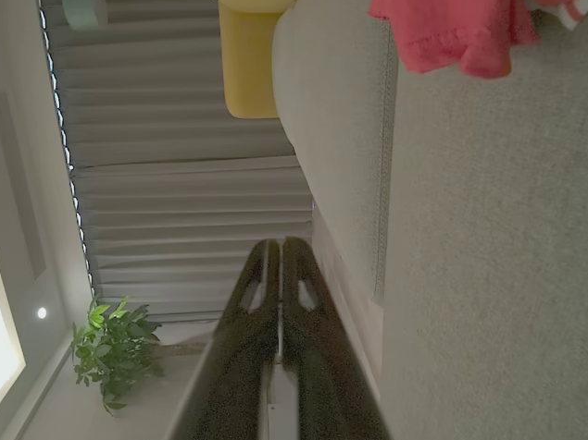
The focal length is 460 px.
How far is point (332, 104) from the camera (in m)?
0.725
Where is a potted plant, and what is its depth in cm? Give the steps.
Position in the image: (113, 345)
Opposite edges: (112, 312), (121, 407)
Size in pixels = √((121 − 112)² + (407 − 312)²) = 95 px
True size ≈ 73.1 cm
Distance from the camera = focal length × true size ÷ size in pixels = 460 × 73.1 ÷ 95 = 354.0 cm
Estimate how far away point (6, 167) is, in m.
3.447
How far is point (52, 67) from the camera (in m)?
3.573
